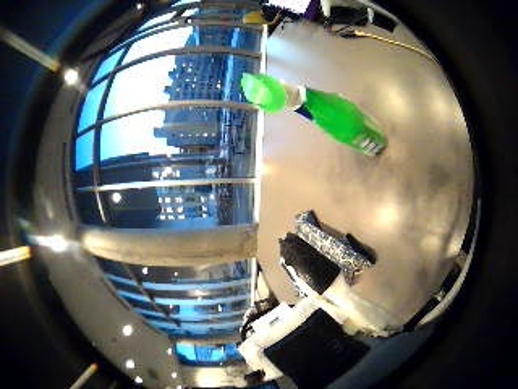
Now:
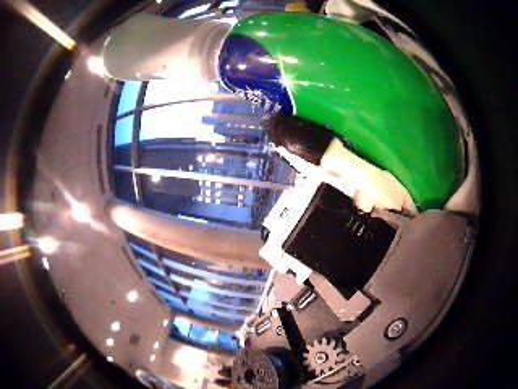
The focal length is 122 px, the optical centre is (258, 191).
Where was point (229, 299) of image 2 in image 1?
[219, 307]
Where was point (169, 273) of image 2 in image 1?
[152, 296]
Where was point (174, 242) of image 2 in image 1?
[150, 255]
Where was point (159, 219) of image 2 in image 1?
[131, 235]
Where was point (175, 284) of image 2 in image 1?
[163, 307]
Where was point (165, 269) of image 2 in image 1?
[148, 293]
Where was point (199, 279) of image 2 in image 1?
[185, 295]
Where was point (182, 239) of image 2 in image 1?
[158, 249]
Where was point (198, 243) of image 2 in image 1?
[175, 250]
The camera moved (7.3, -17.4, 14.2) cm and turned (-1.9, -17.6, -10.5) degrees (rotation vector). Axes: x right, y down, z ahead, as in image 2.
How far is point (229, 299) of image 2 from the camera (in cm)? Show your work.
In image 1: (219, 307)
Lens distortion: too large to triangulate
Estimated depth ≈ 326.7 cm
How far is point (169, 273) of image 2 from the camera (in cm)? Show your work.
In image 1: (152, 296)
Lens distortion: too large to triangulate
Estimated depth ≈ 310.7 cm
